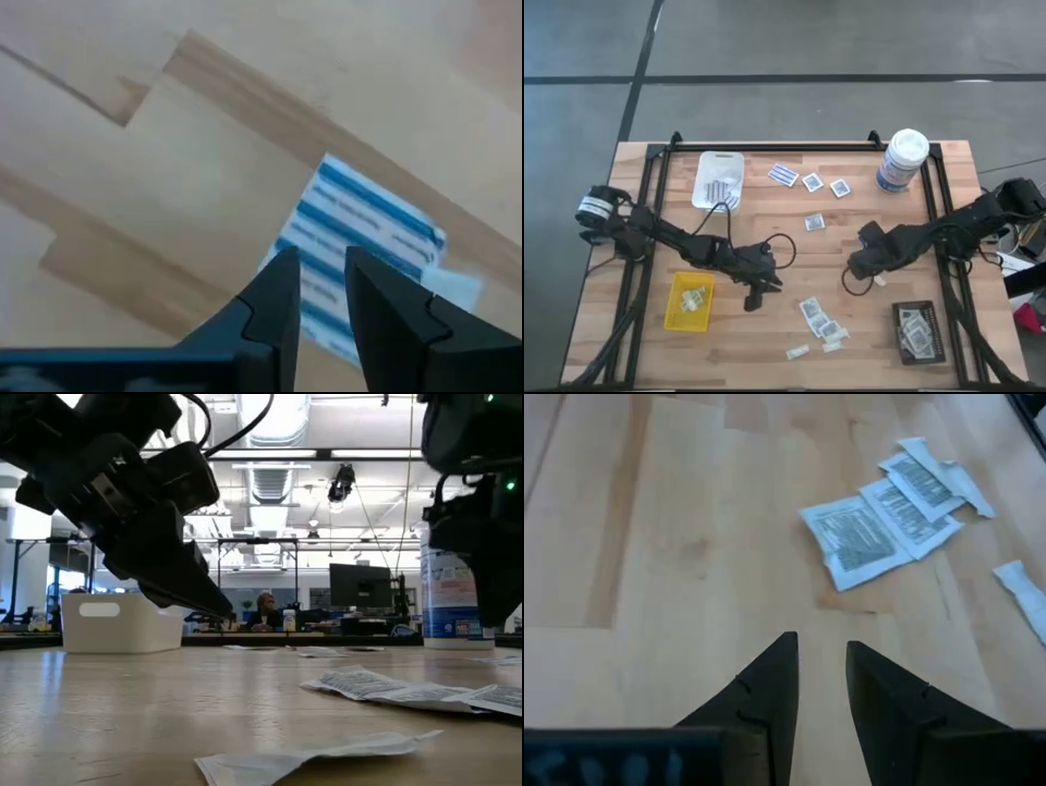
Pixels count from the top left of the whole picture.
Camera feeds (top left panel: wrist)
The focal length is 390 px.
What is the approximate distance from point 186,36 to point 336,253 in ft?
0.31

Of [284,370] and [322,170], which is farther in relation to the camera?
[322,170]

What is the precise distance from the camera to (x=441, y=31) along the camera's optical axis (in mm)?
144

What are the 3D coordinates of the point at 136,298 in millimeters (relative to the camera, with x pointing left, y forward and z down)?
(44, 144, 37)

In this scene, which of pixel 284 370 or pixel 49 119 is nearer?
pixel 284 370

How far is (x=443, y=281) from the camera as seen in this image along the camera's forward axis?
14.4 centimetres

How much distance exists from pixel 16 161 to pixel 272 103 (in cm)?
9.2

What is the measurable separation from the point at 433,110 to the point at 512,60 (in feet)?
0.12

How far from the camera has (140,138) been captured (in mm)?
144

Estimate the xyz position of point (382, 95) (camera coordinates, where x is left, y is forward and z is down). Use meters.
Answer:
(-0.046, 0.144, -0.038)

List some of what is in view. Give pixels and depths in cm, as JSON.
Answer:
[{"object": "blue-and-white striped packet", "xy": [374, 232], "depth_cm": 14.4}]

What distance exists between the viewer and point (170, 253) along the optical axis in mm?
144

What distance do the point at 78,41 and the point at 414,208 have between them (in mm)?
135

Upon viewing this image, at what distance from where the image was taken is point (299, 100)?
0.14 meters

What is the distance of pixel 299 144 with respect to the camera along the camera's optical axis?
0.14 metres

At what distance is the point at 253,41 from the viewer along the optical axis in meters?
0.14

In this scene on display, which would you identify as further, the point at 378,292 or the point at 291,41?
the point at 291,41

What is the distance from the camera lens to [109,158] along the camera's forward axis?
0.471 feet
